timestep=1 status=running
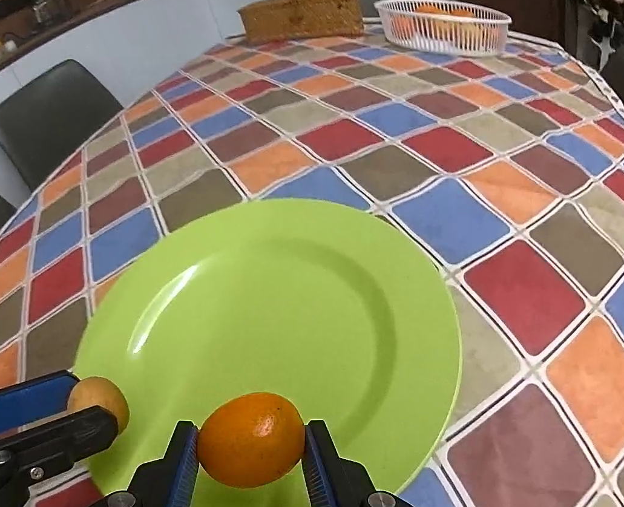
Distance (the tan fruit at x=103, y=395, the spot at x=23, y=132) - 97.4cm
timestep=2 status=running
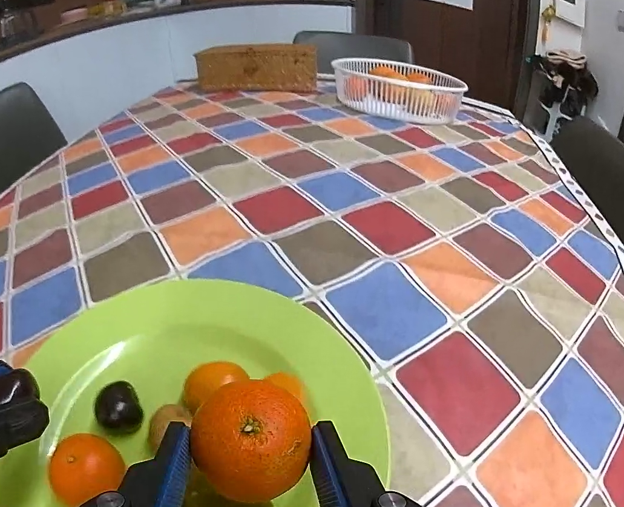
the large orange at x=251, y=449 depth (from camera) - 9.4cm
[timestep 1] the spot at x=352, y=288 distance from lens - 21.4cm
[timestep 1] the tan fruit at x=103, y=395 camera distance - 12.4cm
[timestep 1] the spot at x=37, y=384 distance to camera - 11.7cm
